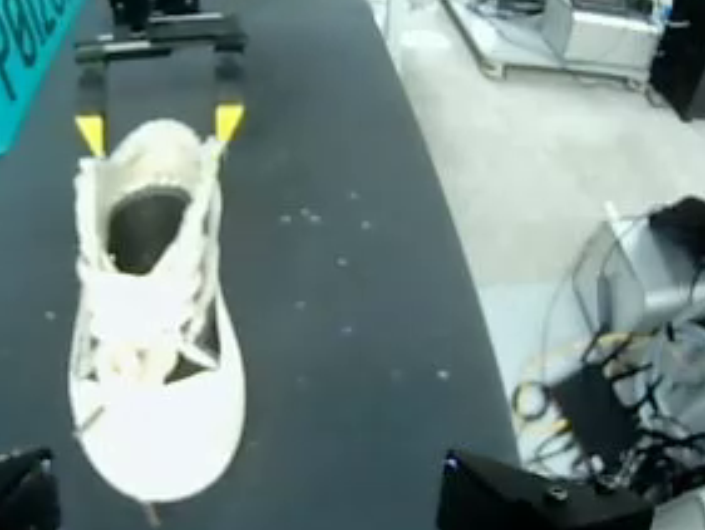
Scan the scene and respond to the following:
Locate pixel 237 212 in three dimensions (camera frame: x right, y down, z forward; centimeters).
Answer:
(-8.5, -3.9, 38.5)

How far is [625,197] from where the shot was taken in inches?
59.33

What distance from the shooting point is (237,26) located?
377mm

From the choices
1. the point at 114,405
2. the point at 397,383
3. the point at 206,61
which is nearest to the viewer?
the point at 114,405

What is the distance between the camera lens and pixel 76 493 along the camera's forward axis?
0.820 ft

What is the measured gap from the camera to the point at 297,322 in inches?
13.02

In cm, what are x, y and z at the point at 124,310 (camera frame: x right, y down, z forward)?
(-10.7, 2.1, 23.3)

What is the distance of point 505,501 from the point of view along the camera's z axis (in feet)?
0.27

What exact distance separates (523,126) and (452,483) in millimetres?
1745

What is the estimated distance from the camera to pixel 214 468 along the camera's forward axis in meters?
0.25

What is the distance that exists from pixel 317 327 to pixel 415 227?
0.359 ft

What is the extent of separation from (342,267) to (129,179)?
5.92 inches

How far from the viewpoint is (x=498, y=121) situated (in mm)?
1677

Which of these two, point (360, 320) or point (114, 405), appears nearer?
point (114, 405)

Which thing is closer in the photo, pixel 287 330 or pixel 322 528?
pixel 322 528

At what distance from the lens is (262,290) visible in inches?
13.52

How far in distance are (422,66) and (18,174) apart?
168.5 cm

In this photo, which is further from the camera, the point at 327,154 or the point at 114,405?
the point at 327,154

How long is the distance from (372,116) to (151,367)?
0.31 metres

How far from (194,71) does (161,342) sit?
0.36 meters

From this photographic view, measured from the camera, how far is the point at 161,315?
9.38 inches

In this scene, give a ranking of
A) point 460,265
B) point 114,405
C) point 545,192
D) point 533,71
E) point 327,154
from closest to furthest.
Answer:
1. point 114,405
2. point 460,265
3. point 327,154
4. point 545,192
5. point 533,71

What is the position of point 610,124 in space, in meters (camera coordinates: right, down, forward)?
(0.970, -0.505, 1.746)
